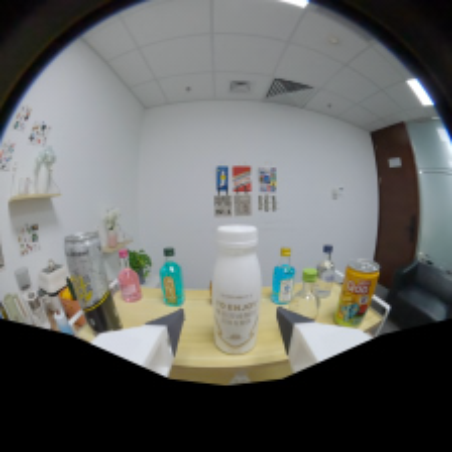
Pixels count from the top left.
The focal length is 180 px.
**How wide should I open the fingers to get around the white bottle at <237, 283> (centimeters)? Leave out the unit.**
4.5

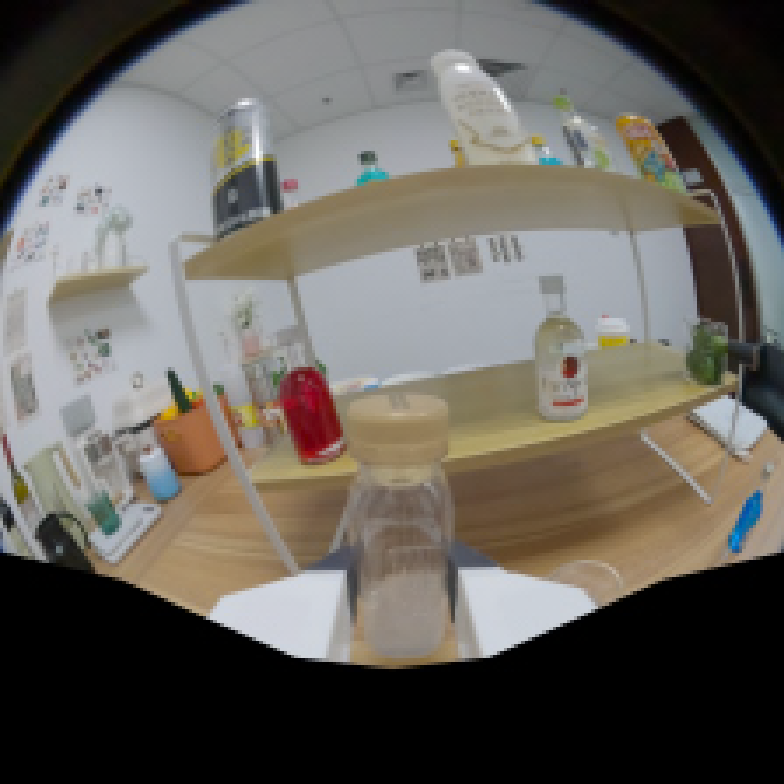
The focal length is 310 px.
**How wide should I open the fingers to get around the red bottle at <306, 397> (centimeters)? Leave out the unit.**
3.2

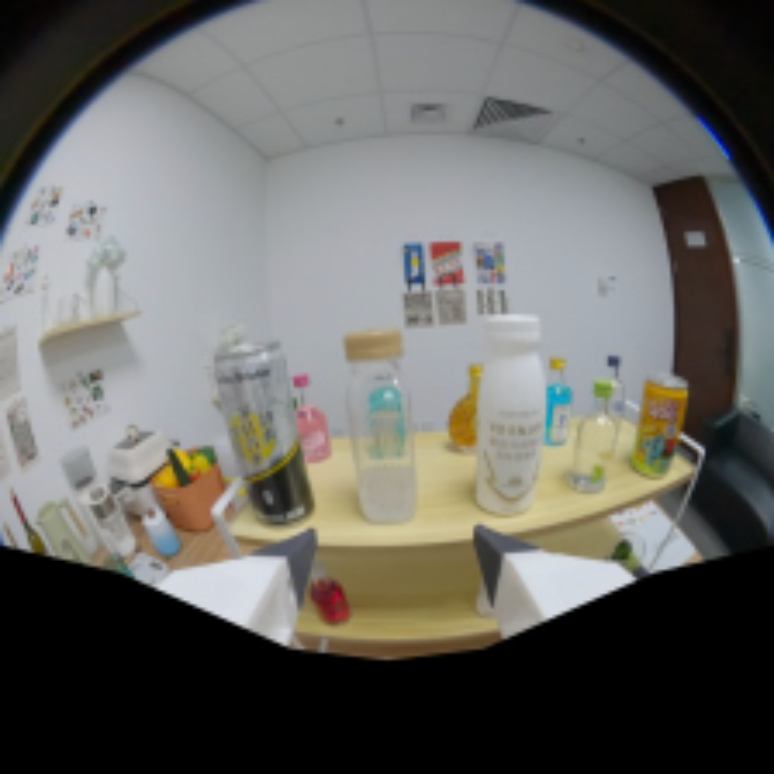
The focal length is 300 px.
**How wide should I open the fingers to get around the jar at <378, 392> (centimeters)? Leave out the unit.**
3.9

